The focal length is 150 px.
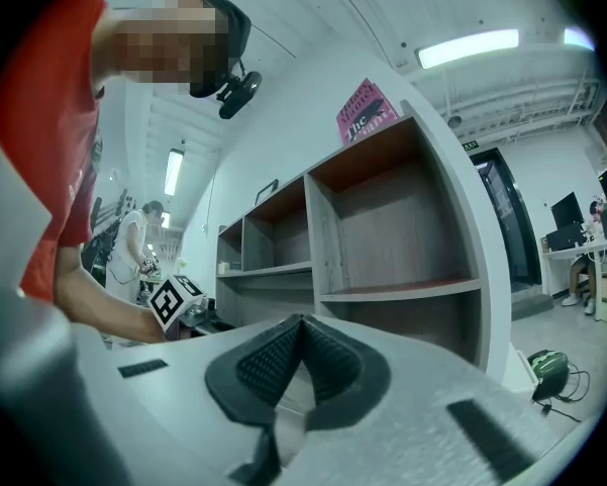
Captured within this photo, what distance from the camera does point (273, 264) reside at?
1.895 feet

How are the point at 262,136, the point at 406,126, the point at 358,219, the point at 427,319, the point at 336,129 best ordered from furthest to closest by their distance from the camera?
the point at 262,136
the point at 336,129
the point at 358,219
the point at 427,319
the point at 406,126

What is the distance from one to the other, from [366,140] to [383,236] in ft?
0.670

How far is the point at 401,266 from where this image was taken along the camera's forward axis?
0.288m

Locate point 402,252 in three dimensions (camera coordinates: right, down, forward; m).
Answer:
(0.209, 0.020, 0.290)

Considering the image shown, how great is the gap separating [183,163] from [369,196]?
2.882 metres

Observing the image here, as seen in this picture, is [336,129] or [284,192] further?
[336,129]

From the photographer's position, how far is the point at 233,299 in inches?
28.00

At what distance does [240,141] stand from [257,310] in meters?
1.409

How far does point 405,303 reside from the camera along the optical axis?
27.1 cm

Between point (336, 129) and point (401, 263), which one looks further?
point (336, 129)

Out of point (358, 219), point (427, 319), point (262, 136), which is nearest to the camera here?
point (427, 319)

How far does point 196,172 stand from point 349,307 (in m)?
3.029

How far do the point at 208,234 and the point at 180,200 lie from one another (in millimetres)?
2393

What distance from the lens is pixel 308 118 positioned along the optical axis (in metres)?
0.578

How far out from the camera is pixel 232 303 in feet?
2.301

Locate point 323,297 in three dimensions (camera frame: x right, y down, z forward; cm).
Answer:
(3.6, 9.7, 26.2)

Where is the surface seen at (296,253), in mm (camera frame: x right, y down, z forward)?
(-24, 34, 510)

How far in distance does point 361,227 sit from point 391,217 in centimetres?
7.6

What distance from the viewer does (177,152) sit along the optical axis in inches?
54.00

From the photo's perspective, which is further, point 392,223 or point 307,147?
point 307,147

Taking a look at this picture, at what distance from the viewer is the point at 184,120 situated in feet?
4.224

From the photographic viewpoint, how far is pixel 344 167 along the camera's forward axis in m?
0.316
